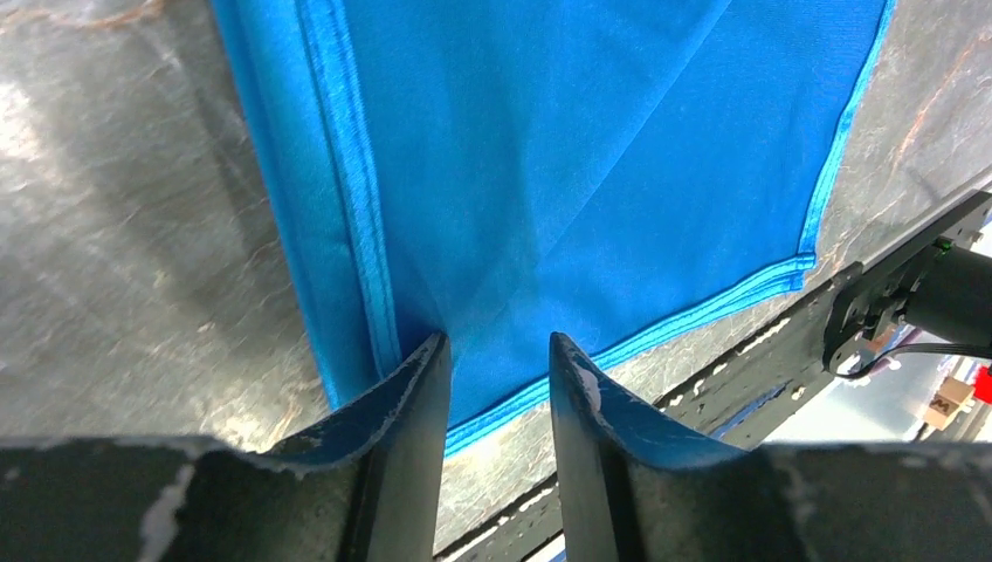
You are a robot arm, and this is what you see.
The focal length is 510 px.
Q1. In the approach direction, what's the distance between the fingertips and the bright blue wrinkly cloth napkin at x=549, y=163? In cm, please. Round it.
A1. 4

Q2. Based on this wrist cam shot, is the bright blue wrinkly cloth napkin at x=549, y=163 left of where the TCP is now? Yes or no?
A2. No.

